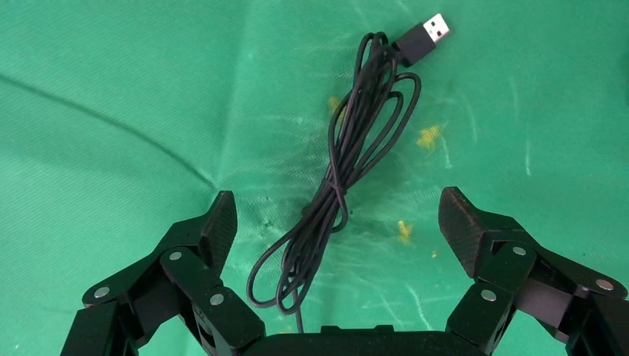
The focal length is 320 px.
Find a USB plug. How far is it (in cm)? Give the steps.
Position in the image: (426, 38)
Edges: (401, 54), (446, 23)
Span in the image = √((446 - 401)² + (54 - 23)²) = 55 px
True span ≈ 2.9 cm
Distance from the camera = focal length × true span / span in the image = 320 × 2.9 / 55 = 16.9 cm
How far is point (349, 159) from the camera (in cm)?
16.3
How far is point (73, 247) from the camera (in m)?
0.15
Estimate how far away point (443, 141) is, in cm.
18.3
